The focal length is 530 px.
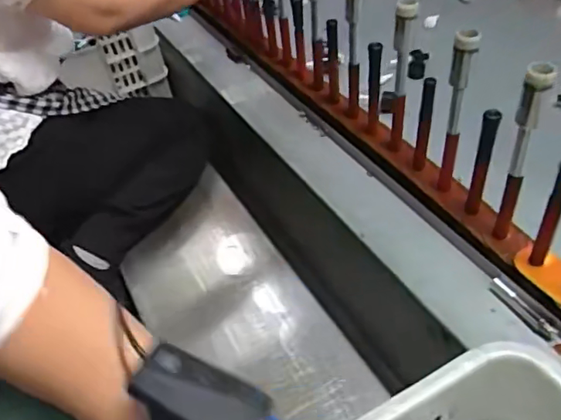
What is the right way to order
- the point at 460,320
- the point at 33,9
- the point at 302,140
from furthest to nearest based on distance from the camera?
1. the point at 302,140
2. the point at 33,9
3. the point at 460,320

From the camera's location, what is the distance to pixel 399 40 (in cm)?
65.7

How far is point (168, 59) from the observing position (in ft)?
3.808

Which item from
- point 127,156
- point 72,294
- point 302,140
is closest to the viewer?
point 72,294

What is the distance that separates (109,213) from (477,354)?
0.649 meters

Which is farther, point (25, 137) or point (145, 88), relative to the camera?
point (145, 88)

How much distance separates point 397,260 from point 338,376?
8.20 inches

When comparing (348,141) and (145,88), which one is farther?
(145,88)

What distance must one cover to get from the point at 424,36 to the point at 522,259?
2.077 ft

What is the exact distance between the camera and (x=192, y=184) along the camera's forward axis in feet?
3.369

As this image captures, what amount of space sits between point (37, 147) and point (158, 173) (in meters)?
0.240

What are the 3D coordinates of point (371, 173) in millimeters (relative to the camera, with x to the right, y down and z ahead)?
(131, -53, 764)

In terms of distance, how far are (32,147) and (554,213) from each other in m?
0.699

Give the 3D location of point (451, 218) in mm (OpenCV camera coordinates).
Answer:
(215, 10, 669)

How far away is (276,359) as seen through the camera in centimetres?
76.0

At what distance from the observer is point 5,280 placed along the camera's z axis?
0.290m

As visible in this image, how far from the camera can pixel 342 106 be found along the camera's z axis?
876mm

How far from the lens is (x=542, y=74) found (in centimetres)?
48.5

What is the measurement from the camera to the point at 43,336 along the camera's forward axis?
12.20 inches

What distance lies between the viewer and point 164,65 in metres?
1.181

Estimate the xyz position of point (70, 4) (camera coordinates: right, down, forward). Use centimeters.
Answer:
(-28.7, -28.2, 72.8)

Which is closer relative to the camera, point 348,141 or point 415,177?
point 415,177

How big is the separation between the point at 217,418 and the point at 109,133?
2.486ft
